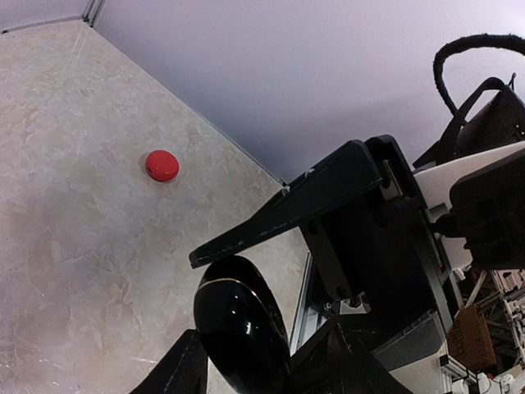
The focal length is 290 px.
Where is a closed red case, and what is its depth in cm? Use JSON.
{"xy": [162, 165], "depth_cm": 38.3}
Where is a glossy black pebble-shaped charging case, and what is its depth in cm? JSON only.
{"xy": [239, 329], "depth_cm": 8.4}
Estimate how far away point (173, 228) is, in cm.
35.5
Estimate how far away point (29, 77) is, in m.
0.32
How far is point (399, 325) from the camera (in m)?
0.10
